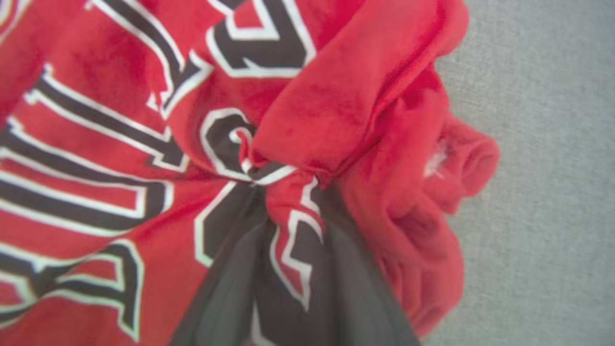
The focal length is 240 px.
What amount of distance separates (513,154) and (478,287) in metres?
0.055

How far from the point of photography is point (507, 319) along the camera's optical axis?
0.093 meters

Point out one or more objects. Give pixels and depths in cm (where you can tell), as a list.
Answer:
- garment (120, 159)
- grey cloth-covered desk (553, 191): 9.1 cm
- red jersey (95, 144)

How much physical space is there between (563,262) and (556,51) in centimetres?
8.9

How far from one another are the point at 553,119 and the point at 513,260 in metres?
0.060

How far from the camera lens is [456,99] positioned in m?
0.088

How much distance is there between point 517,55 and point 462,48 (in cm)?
2.3

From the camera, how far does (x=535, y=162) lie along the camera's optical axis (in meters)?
0.090

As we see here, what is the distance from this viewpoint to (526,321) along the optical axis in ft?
0.306

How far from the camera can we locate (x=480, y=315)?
9.2 centimetres

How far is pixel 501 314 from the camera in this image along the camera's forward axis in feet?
0.303

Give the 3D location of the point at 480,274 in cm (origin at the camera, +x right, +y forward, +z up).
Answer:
(7.0, 9.1, -4.3)

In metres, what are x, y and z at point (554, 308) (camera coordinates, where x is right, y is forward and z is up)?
(0.108, 0.094, -0.062)

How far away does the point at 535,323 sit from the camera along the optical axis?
94mm

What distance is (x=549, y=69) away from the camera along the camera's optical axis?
0.297ft
